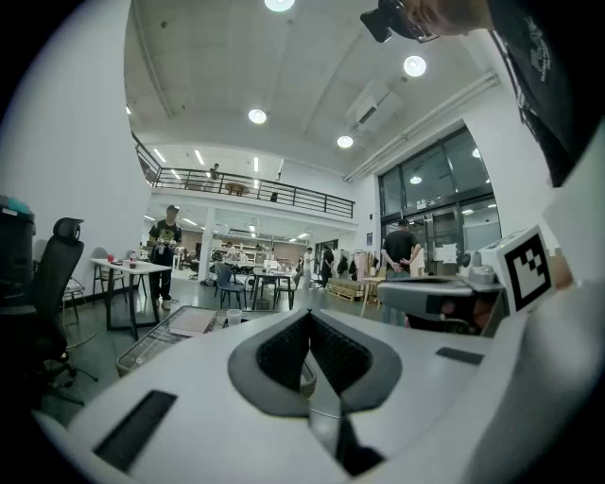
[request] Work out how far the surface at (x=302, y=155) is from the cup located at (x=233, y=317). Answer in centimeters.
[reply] 581.7 centimeters
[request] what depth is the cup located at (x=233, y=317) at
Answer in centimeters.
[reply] 53.6 centimeters
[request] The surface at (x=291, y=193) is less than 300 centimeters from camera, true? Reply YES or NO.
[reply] NO
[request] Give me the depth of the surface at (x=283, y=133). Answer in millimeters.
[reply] 4555 millimeters
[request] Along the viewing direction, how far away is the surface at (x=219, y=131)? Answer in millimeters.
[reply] 3922 millimeters
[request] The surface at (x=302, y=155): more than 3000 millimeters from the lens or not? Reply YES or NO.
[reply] YES
